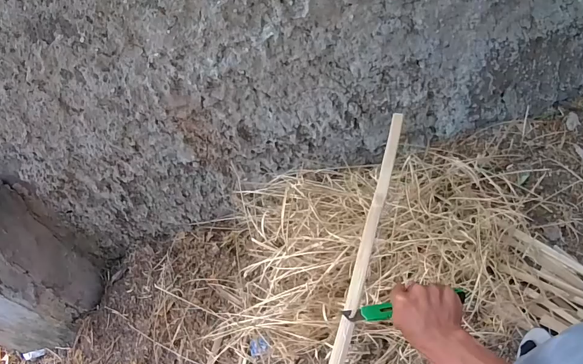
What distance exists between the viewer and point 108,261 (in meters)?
1.25

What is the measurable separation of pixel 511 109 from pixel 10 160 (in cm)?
153.6

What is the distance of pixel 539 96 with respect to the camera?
978 mm

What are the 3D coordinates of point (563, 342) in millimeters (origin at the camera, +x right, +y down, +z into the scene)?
(321, 182, 326)

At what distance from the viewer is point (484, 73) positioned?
916 mm

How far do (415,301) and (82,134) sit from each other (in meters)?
0.91

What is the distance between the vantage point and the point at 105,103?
856 millimetres

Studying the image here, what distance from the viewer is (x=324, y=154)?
1.07 m

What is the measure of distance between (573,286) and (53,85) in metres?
1.36

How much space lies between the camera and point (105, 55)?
2.555 ft

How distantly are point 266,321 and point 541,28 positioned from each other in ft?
3.51

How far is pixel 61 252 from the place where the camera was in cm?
109.9

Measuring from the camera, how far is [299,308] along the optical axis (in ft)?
2.67

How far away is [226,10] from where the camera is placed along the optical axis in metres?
0.75

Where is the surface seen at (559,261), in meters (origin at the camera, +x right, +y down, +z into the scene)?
(0.665, 0.180, 0.744)

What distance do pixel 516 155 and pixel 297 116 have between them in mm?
639

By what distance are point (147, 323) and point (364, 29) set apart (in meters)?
1.04

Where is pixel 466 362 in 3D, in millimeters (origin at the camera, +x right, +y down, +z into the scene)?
(199, 204, 358)
